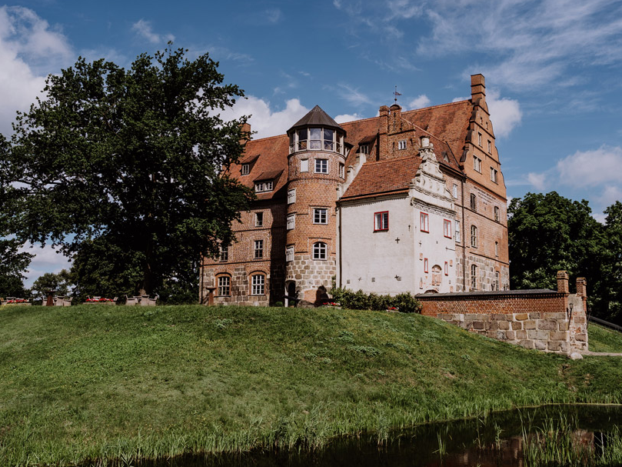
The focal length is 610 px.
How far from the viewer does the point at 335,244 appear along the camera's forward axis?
40230 mm

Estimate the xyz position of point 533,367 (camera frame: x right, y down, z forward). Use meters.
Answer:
(10.09, 6.06, 27.67)

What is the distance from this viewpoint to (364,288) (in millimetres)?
38278

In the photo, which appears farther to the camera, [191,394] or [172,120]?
[172,120]

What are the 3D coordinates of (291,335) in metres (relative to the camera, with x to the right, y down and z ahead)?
(-0.80, 4.10, 24.84)

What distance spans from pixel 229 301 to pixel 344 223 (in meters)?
12.4

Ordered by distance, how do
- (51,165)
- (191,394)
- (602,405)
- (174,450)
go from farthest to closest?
(51,165)
(602,405)
(191,394)
(174,450)

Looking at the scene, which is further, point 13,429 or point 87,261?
point 87,261

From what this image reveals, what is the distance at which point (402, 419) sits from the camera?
1880cm

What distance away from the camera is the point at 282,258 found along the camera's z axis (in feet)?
146

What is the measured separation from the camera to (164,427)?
16.2 metres

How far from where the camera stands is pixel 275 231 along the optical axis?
147 ft

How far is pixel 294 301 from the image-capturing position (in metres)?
39.9

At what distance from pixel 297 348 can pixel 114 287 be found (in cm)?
1575

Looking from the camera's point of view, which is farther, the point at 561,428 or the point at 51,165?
the point at 51,165

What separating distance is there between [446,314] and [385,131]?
1462cm

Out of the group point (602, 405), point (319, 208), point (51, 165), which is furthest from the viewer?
point (319, 208)

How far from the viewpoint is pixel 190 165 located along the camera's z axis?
33.8 meters

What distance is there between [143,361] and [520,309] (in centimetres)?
1970

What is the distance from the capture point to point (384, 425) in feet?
55.4

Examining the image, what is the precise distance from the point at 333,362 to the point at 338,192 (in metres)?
19.5

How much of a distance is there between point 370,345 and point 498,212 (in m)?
28.8

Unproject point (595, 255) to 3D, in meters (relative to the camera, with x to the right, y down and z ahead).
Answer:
(24.08, 1.81, 51.04)
